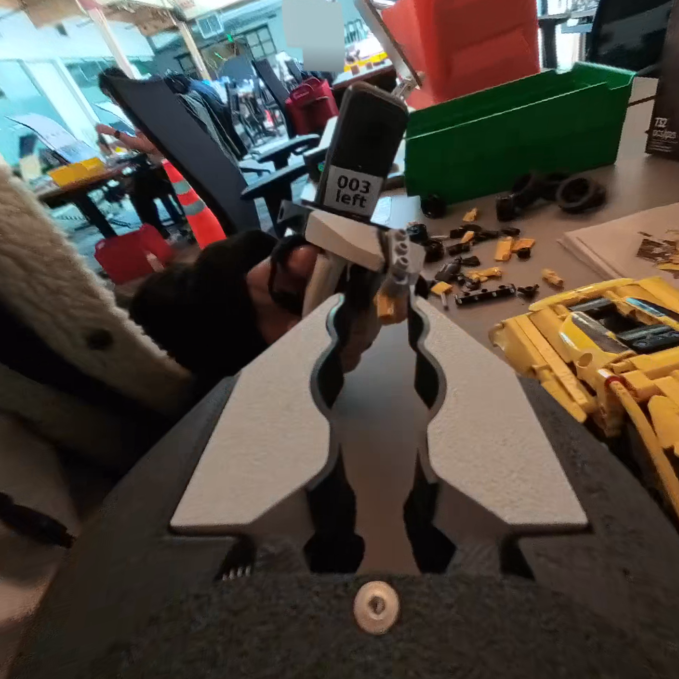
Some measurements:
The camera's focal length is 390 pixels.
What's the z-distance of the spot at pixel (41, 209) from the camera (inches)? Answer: Approximately 9.0in
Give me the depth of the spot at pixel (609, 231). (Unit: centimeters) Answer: Approximately 35.2cm
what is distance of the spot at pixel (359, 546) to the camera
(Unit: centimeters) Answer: Approximately 21.4cm
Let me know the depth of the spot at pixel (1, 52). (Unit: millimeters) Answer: Approximately 5278mm
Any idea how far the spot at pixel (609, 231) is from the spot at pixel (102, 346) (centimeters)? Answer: Approximately 43.3cm
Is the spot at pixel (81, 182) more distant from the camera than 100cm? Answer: Yes
